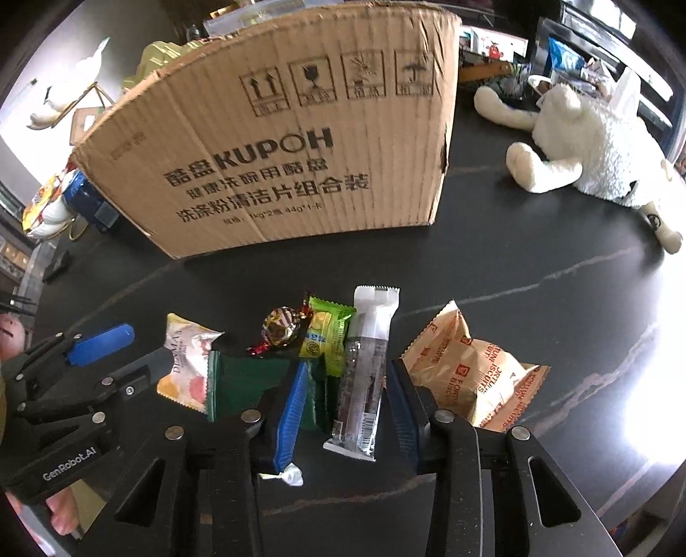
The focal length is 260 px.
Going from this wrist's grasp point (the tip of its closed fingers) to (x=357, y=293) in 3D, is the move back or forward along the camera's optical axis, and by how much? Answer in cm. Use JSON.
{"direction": "forward", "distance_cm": 4.2}

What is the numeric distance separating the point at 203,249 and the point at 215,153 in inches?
4.21

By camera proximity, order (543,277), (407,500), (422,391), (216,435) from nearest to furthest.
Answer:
1. (216,435)
2. (422,391)
3. (407,500)
4. (543,277)

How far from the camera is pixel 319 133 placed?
110 millimetres

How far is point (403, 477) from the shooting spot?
0.133 metres

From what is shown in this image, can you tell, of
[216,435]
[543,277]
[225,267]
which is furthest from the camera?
[225,267]

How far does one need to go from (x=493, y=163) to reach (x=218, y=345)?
0.298m

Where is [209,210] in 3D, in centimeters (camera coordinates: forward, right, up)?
(15.5, -9.3, 5.7)

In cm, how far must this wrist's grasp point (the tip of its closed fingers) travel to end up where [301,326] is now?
5.3

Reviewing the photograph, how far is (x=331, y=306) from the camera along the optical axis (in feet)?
0.538

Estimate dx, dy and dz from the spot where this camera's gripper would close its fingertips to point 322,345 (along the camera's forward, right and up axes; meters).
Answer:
(0.032, -0.016, 0.005)

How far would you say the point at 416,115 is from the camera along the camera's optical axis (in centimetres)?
10.0

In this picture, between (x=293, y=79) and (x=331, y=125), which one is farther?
(x=331, y=125)

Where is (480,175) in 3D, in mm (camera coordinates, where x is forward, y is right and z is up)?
(207, 125, 112)

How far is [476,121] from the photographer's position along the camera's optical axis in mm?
240

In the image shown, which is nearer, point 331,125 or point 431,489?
point 331,125

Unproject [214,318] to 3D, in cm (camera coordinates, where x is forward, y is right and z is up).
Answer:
(18.9, -10.4, -1.8)

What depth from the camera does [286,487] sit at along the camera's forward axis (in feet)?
0.453

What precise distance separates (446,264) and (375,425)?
0.391 feet

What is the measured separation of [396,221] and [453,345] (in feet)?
0.313

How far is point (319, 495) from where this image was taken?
5.30 inches

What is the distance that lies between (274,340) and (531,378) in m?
0.156

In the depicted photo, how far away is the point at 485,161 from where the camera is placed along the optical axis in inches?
8.38

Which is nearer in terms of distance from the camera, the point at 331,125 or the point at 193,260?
the point at 331,125

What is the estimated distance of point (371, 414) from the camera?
13.8cm

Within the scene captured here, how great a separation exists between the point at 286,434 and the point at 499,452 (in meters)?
0.069

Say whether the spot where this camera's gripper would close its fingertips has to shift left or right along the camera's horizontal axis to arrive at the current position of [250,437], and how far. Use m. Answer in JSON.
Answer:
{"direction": "left", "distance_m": 0.030}
